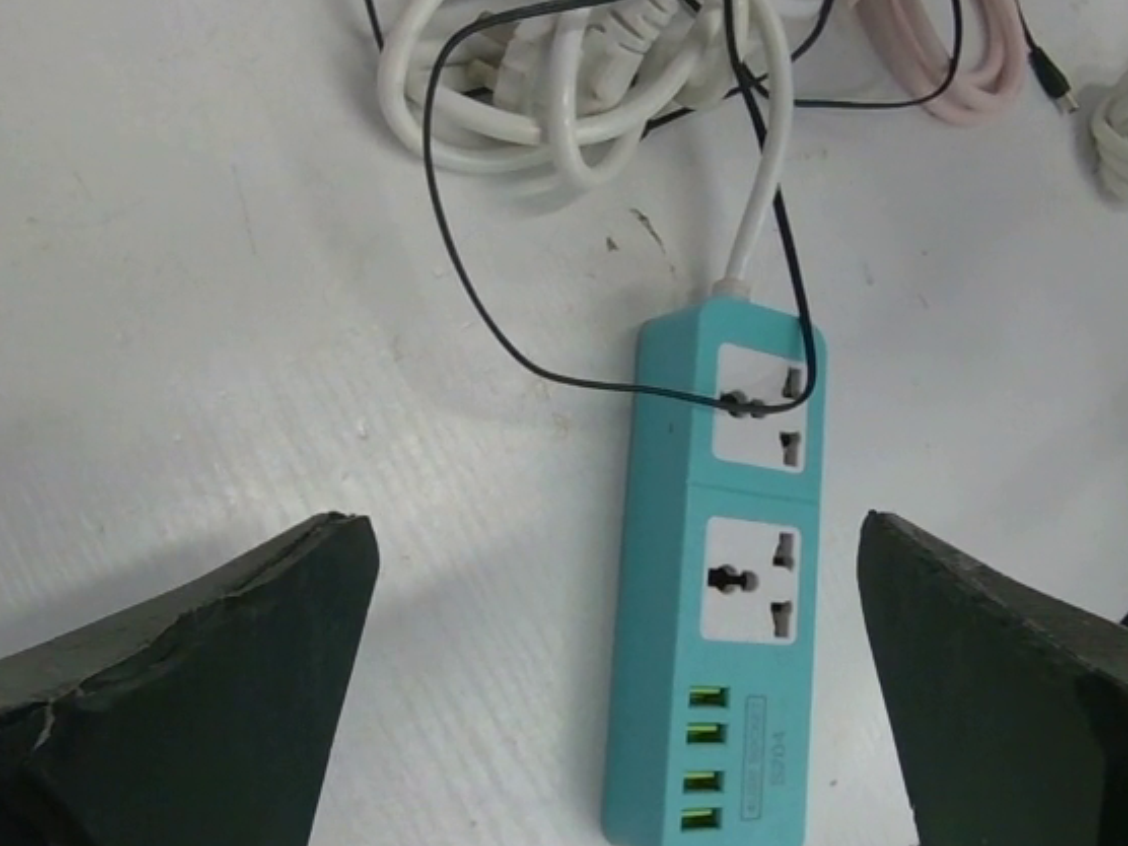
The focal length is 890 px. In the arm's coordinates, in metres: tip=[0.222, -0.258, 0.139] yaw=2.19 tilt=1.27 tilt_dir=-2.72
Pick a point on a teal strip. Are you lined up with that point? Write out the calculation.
Teal strip: at (721, 621)
Where the gripper would land if lowered straight down: (416, 607)
Offset right in the image ≈ 0.074 m
Offset up in the image ≈ -0.003 m
Image right, in the arm's axes = (cos(yaw), sin(yaw)) = (cos(2.19), sin(2.19)) = (-0.580, 0.814)
Image up, in the arm's axes = (-sin(yaw), cos(yaw)) = (-0.814, -0.580)
Move = offset right × image right + offset up × image up = 0.074 × (-0.580, 0.814) + (-0.003) × (-0.814, -0.580) = (-0.040, 0.062) m
Target = tip + move = (0.222, -0.258) + (-0.040, 0.062) = (0.182, -0.196) m
Length of the move = √((-0.040)² + 0.062²) = 0.074 m
Lined up (within 0.02 m)? 0.074 ≥ 0.02, so no
